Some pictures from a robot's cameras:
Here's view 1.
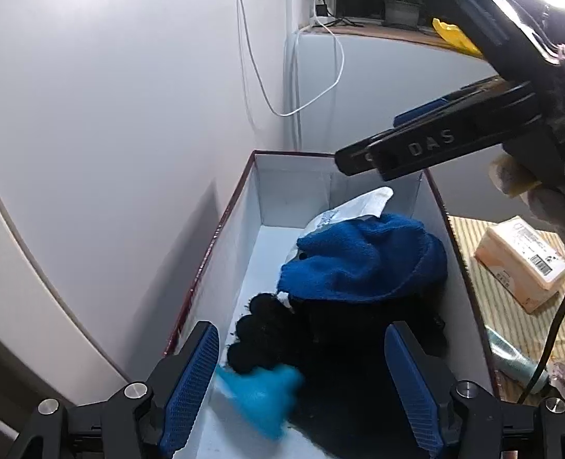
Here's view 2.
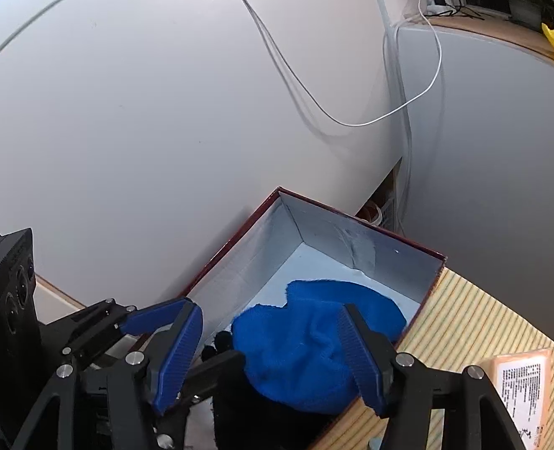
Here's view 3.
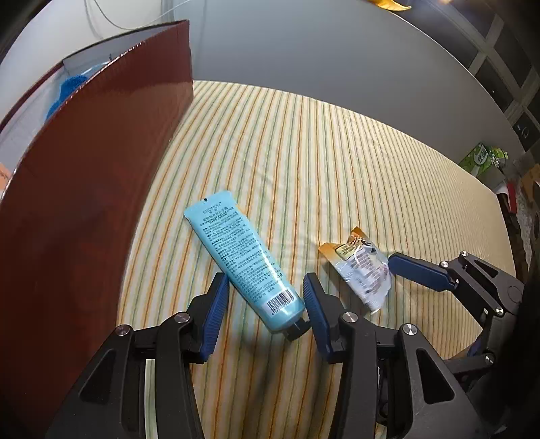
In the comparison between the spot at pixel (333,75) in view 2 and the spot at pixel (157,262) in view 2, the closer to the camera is the spot at pixel (157,262) in view 2.
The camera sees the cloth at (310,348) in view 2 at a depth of 7 inches.
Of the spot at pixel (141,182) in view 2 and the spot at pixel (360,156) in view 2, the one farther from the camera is the spot at pixel (360,156) in view 2.
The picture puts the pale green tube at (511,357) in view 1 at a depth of 9 inches.
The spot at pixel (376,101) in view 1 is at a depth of 25 inches.
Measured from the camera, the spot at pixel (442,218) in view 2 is 24 inches away.
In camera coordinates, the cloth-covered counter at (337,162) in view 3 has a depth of 7 inches.
